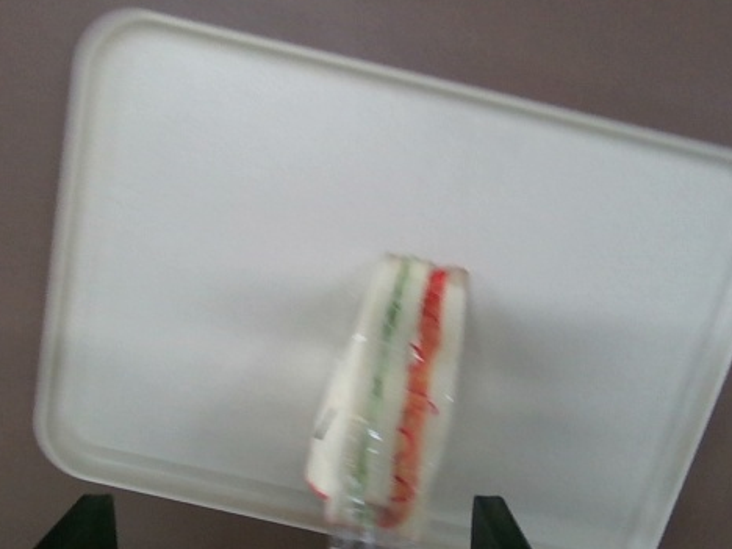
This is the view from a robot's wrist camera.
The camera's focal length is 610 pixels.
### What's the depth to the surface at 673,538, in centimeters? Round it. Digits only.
37

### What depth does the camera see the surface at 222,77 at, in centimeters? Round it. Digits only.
32

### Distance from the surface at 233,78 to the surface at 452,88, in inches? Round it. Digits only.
4

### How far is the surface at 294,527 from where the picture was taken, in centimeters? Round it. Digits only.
37

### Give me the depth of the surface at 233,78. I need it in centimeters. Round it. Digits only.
32

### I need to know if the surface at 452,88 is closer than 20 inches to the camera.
Yes

